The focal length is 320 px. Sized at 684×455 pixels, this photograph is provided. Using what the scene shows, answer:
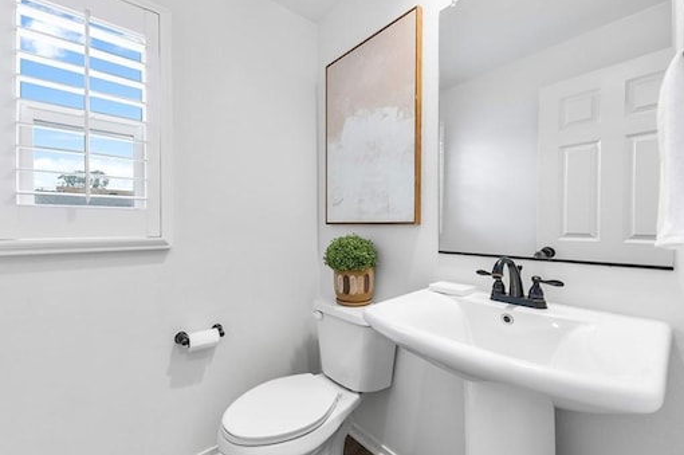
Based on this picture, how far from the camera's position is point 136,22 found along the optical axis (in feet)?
4.00

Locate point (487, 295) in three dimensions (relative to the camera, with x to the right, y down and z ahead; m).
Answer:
(0.47, 0.22, 1.08)

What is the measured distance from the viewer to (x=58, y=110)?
3.44 ft

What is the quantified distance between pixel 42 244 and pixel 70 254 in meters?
0.09

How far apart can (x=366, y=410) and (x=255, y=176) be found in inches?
51.4

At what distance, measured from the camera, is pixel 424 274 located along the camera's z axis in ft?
4.39

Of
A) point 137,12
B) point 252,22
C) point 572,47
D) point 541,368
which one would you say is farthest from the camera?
point 252,22

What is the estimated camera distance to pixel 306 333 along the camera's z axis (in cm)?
180

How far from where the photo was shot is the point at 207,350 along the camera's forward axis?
4.68 ft

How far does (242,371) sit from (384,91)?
4.87 ft

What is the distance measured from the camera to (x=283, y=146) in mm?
1711

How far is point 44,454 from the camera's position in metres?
1.05

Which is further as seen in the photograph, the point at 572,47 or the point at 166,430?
the point at 166,430

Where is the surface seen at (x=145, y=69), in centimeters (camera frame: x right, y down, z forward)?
(-81, -65, 124)

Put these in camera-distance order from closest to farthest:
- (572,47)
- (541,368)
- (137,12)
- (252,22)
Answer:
1. (541,368)
2. (572,47)
3. (137,12)
4. (252,22)

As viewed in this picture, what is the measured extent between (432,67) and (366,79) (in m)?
0.35

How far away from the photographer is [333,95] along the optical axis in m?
1.72

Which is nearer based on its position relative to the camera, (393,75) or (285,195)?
(393,75)

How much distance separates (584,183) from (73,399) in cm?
184

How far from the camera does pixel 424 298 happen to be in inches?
42.5

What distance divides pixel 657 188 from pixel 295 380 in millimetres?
1383

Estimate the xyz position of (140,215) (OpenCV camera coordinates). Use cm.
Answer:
(-83, -5, 124)
